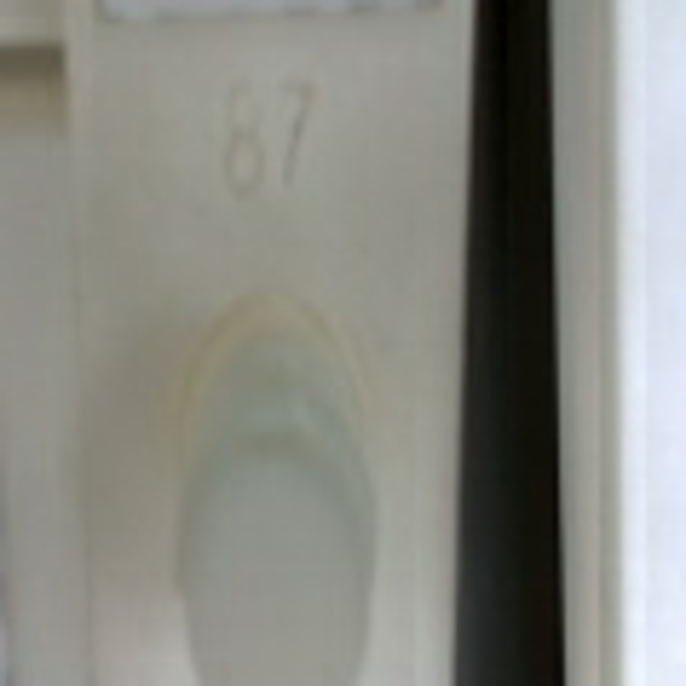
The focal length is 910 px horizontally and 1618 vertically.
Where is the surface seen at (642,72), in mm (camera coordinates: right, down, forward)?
(44, -22, 142)

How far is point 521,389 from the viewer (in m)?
0.179

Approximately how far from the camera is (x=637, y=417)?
15.1cm

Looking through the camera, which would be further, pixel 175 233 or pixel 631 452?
pixel 631 452

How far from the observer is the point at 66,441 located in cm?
6.8

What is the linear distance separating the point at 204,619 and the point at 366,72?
24 mm

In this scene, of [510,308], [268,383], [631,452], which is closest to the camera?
[268,383]

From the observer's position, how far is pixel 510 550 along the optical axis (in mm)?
185

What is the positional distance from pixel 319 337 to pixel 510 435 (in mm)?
119

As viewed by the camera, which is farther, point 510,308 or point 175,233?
point 510,308

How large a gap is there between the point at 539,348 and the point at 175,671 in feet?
0.391

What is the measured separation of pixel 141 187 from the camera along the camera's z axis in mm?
64

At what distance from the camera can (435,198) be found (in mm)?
68

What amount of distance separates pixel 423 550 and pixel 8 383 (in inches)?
1.29

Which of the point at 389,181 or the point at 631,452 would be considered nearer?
the point at 389,181

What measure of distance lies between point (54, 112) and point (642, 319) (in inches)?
4.20

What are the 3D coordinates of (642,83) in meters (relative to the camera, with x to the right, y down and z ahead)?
(0.044, -0.022, 0.142)

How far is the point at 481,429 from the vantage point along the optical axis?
180mm

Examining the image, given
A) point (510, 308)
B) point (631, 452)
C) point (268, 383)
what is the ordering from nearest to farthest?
point (268, 383) → point (631, 452) → point (510, 308)

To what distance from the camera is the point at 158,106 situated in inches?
2.50

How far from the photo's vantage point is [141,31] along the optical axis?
63 millimetres

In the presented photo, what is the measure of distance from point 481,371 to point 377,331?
113 millimetres

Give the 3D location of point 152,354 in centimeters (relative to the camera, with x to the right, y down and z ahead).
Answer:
(-1.4, 0.0, 6.6)
